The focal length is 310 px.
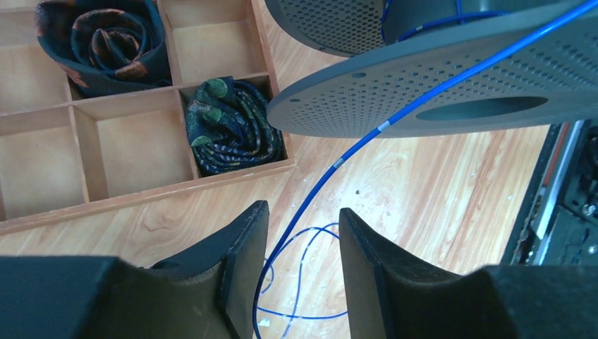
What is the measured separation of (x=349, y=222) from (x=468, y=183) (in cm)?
30.8

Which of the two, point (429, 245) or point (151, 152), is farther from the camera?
point (429, 245)

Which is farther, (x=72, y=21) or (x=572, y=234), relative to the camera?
(x=572, y=234)

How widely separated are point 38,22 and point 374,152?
1.032ft

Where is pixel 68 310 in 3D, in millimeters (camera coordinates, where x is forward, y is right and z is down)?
(31, -24, 14)

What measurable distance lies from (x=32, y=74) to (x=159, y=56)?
13.9 centimetres

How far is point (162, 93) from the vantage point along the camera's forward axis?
10.46 inches

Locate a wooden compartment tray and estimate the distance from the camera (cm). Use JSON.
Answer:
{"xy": [127, 141], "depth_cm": 29.3}

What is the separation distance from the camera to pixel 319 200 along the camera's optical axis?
1.078 feet

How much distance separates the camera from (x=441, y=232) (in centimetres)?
35.4

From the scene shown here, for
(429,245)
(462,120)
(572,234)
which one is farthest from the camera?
(572,234)

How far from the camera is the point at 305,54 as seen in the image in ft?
1.131

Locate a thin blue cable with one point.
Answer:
(395, 117)

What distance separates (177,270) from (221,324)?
0.063 ft

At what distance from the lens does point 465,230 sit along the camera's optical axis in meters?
0.361

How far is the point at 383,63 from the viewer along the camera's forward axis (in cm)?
7.6

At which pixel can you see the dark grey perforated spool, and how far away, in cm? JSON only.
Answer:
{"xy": [395, 83], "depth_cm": 9.0}

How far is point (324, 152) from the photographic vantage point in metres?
0.336

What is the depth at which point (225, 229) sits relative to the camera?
105 millimetres

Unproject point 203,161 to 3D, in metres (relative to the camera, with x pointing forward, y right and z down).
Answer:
(0.263, -0.087, -0.010)
